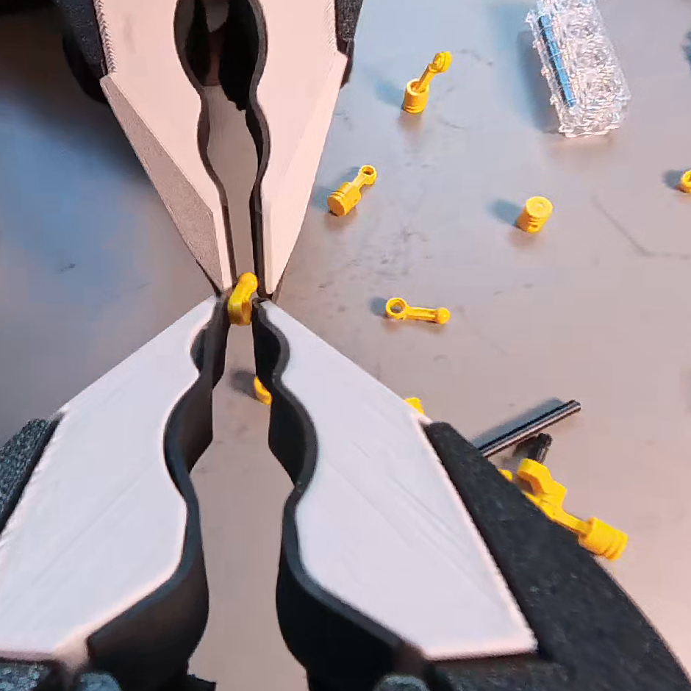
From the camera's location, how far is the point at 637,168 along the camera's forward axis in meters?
0.263

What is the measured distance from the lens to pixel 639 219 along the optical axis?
25.3cm

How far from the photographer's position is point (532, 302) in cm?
23.4

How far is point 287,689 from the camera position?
17.2cm

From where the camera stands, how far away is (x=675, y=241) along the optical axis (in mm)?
250

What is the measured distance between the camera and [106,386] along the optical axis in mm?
99

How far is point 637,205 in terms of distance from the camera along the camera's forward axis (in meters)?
0.256

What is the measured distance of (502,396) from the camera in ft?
0.714

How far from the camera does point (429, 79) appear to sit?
257 mm
